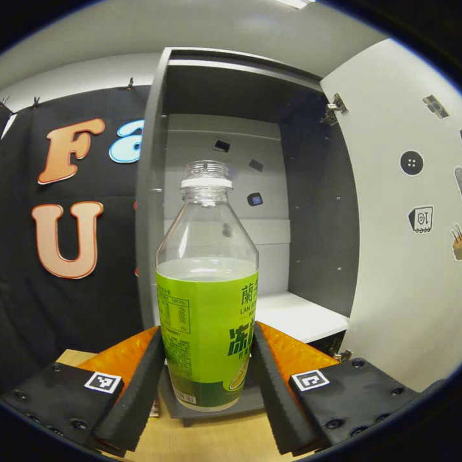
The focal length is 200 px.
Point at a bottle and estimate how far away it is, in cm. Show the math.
Location: (206, 252)
Endpoints: (157, 286), (256, 286)
Size in the image = 256 - 157 = 99 px
Physical size ≈ 5.4 cm
Depth = focal length · physical size / size in the image = 200 · 5.4 / 99 = 10.9 cm
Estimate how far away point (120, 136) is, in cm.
64.0
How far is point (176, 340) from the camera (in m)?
0.10
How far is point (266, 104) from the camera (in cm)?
44.9
